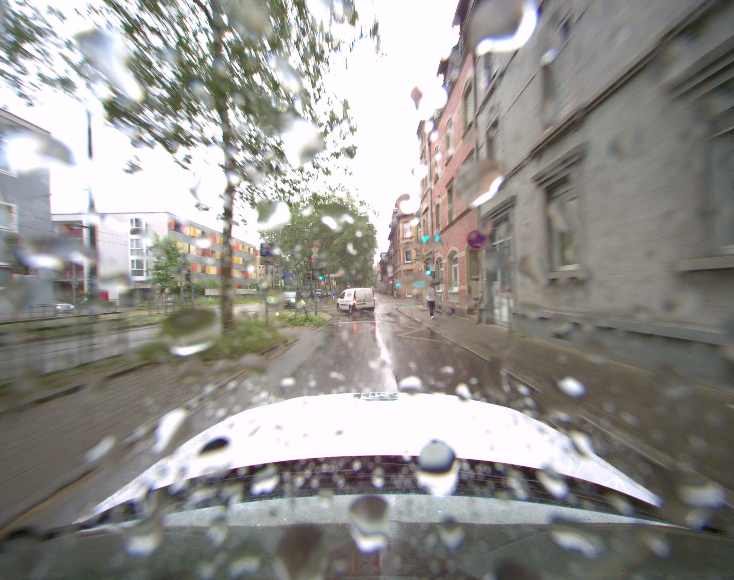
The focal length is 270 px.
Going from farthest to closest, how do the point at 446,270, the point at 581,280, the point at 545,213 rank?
the point at 446,270 → the point at 545,213 → the point at 581,280

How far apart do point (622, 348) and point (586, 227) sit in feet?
7.64

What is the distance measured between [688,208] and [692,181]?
35cm

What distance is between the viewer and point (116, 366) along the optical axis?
4845 millimetres

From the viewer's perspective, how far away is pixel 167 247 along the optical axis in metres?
33.7

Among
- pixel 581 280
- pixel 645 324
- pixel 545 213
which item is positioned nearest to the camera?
pixel 645 324

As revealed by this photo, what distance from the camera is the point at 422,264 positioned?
22.0m

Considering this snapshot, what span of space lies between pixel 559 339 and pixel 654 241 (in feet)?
9.06

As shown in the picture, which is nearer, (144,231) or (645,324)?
(645,324)

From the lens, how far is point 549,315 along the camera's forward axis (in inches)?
256

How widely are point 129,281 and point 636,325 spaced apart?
48.8 metres

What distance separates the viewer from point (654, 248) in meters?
4.15

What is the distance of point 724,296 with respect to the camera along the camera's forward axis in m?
3.35

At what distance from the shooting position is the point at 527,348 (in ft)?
20.5

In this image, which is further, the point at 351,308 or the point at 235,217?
the point at 351,308

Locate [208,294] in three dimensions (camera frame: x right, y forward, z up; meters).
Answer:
(-22.87, 38.36, -0.81)

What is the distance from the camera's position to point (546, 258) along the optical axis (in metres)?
6.77

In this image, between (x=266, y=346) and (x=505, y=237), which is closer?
(x=266, y=346)

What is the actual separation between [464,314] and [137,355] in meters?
11.5

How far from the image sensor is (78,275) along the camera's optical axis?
3883 cm

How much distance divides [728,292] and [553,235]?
362cm

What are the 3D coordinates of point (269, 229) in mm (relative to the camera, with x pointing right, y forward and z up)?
(-3064, 8194, 1728)

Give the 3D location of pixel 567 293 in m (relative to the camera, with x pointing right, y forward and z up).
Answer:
(4.29, 6.04, -0.12)
